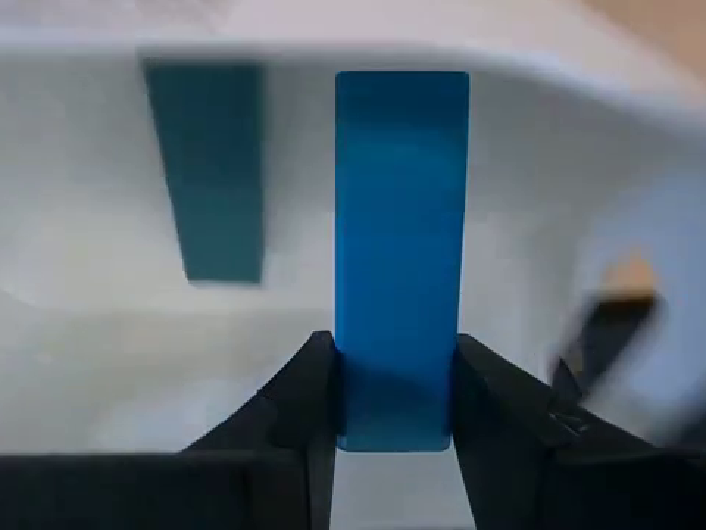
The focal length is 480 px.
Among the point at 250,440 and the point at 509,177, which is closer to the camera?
the point at 250,440

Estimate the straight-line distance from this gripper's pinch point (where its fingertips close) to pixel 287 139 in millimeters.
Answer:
67

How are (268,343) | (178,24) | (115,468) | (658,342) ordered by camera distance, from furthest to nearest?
1. (658,342)
2. (268,343)
3. (178,24)
4. (115,468)

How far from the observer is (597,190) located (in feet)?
0.513

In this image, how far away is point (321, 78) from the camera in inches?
4.82

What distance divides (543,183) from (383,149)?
0.089 meters

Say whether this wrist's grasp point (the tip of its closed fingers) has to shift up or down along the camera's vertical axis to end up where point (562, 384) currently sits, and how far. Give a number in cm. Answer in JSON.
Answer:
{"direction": "down", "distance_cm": 3.2}

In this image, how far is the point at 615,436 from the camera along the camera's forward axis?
62mm

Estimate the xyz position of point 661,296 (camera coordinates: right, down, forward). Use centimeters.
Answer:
(12.8, 1.3, 19.7)

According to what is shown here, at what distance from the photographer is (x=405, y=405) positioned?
0.303 ft

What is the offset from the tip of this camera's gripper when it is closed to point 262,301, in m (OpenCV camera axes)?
(-0.044, -0.006, 0.071)

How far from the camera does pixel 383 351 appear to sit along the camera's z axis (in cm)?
9.0

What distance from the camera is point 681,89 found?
0.427 ft

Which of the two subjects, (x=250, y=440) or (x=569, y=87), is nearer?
(x=250, y=440)

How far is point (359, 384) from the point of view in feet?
0.300

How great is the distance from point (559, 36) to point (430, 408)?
0.095 metres

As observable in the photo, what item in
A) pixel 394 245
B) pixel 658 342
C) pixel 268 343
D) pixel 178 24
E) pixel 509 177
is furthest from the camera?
pixel 658 342

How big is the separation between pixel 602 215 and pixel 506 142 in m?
0.051

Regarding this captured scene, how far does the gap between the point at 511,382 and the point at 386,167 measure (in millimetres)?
43

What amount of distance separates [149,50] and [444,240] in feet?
0.284

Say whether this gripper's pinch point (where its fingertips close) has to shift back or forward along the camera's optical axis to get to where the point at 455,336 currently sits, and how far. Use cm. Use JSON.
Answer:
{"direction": "back", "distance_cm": 1.9}

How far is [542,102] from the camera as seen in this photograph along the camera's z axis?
132 millimetres

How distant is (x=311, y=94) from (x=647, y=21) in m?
0.085

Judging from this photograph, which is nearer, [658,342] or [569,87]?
[569,87]

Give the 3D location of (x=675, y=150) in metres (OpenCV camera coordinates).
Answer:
(0.099, -0.035, 0.145)

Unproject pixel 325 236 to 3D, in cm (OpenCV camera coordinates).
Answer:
(-0.9, -1.0, 16.0)

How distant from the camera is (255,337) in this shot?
17.8 centimetres
